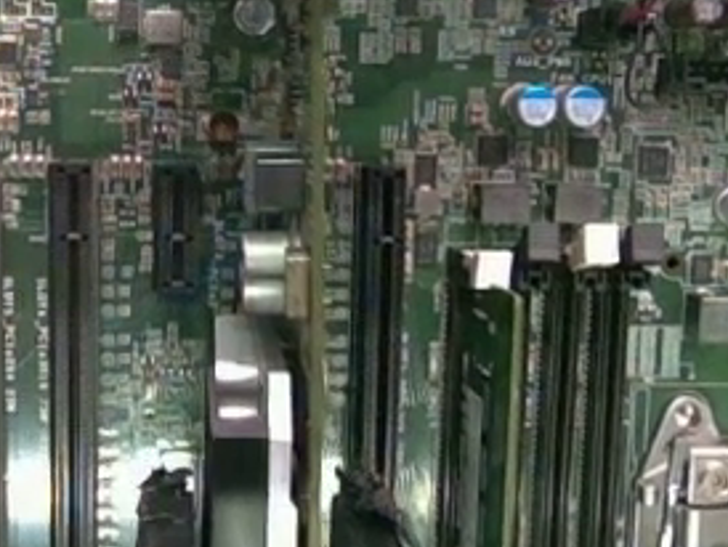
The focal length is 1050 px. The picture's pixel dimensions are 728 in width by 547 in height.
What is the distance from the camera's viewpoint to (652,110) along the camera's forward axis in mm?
223

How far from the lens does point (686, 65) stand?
8.62 inches

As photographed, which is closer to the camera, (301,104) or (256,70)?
(301,104)

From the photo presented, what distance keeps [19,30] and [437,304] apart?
0.101m

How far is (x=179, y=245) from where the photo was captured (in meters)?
0.209

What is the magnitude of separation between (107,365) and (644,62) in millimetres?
126

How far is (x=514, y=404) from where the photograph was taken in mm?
195

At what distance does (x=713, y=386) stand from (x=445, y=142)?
0.077 metres

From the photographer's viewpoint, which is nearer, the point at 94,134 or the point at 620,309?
the point at 94,134

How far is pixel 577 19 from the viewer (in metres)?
0.216

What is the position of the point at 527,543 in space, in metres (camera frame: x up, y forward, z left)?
(-0.057, 0.232, -0.034)

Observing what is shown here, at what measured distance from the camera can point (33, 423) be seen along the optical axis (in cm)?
21.1

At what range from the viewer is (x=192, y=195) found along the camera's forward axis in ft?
0.683

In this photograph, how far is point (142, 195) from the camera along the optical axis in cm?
20.8

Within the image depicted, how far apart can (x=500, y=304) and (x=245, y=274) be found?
2.24 inches

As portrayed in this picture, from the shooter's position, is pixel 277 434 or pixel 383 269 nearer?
pixel 277 434

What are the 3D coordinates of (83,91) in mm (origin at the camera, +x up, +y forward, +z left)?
(36, 203, 56)

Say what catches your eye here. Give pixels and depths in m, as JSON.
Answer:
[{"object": "gpu", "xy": [264, 476], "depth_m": 0.140}, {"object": "green motherboard", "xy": [81, 49], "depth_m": 0.202}, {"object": "memory sticks", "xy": [492, 423], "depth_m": 0.214}]
